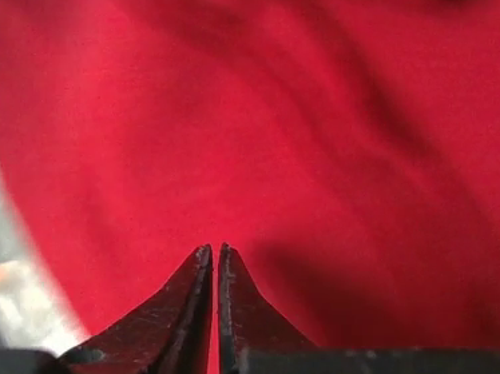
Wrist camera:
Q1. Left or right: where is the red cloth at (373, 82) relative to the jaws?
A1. right

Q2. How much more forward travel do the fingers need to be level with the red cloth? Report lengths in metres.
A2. 0.016 meters

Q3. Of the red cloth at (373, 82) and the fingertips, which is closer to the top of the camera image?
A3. the red cloth at (373, 82)

